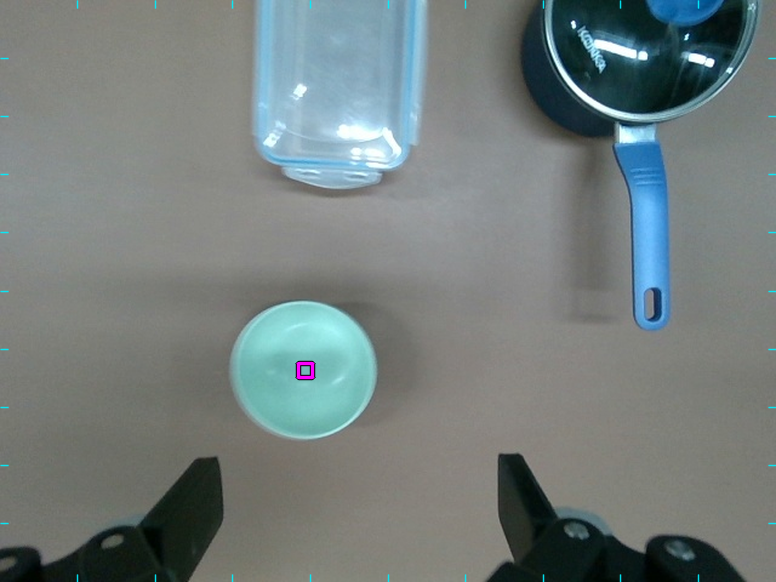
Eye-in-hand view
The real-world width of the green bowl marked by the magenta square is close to 6 inches.
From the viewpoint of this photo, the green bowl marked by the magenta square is 19 inches away.
